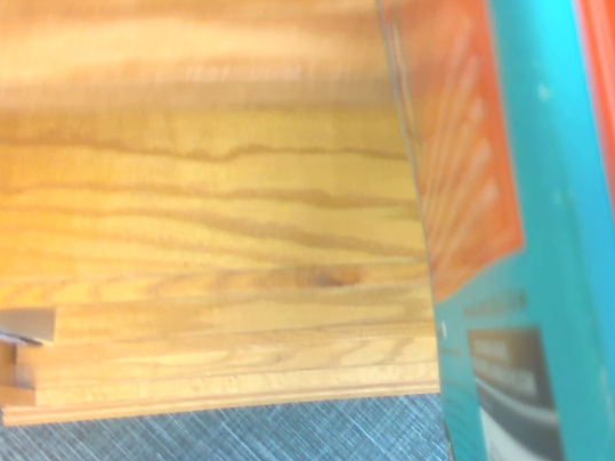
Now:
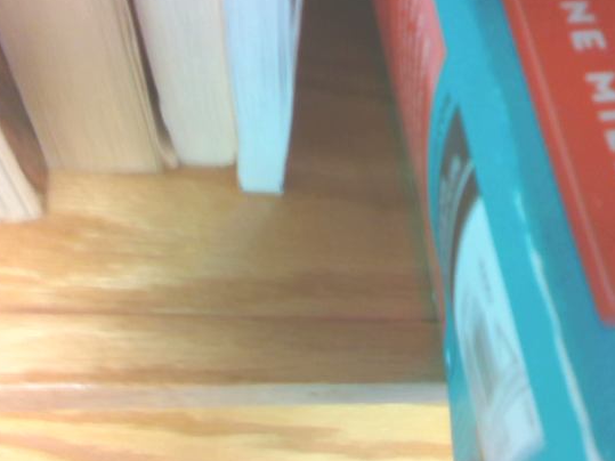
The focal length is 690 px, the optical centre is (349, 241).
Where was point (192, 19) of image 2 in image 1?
out of view
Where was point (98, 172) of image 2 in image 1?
out of view
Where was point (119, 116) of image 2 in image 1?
out of view
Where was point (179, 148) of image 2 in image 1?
out of view
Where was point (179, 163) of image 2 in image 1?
out of view
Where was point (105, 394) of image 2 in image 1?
[192, 88]
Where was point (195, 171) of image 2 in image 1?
out of view
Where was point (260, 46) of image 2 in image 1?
out of view
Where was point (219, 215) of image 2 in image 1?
out of view
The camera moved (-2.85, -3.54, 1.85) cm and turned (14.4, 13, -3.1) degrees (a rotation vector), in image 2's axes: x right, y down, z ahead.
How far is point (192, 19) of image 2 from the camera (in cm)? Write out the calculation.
Same point in image 1: out of view, so can't triangulate
Depth ≈ 15.2 cm
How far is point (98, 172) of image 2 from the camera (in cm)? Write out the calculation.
Same point in image 1: out of view, so can't triangulate
Depth ≈ 19.1 cm
